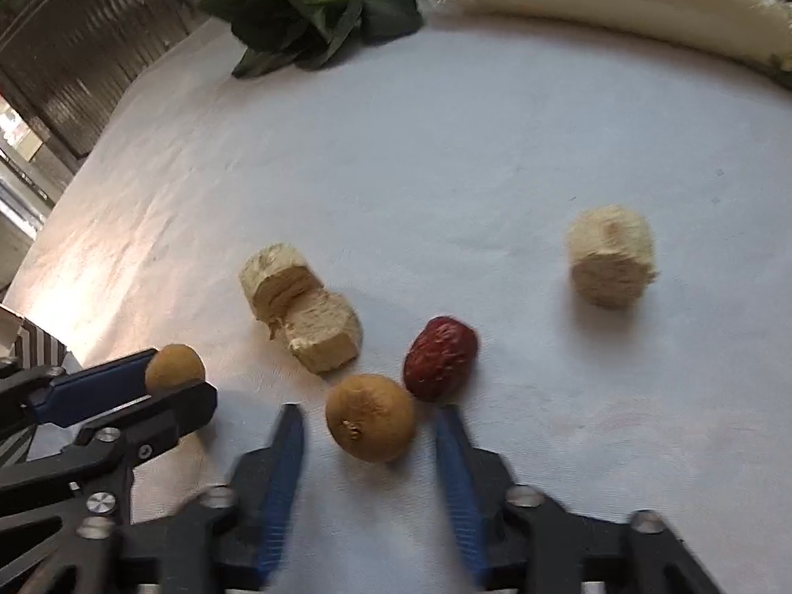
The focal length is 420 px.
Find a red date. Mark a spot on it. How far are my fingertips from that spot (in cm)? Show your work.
Where the fingertips would meet: pixel (365, 426), depth ~ 12.9 cm
Red date: pixel (440, 358), depth ~ 12.2 cm
Ahead = object depth - fingertip depth = 12.2 - 12.9 = -0.7 cm
Right of the fingertips ~ 2.2 cm
Down from the fingertips ~ -2.3 cm
Total distance = sqrt(ahead**2 + right**2 + down**2) = sqrt((-0.7)**2 + 2.2**2 + (-2.3)**2) = 3.3 cm
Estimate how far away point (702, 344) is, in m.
0.11
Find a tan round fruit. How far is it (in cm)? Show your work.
Pixel: (368, 410)
Edges: (326, 418), (415, 418)
Size in the image = 415 - 326 = 89 px
True size ~ 2.5 cm
Distance = focal length * true size / size in the image = 420 * 2.5 / 89 = 11.8 cm
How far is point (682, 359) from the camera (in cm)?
11.0
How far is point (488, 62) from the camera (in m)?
0.21
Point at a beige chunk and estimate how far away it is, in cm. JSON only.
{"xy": [609, 242], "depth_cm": 10.9}
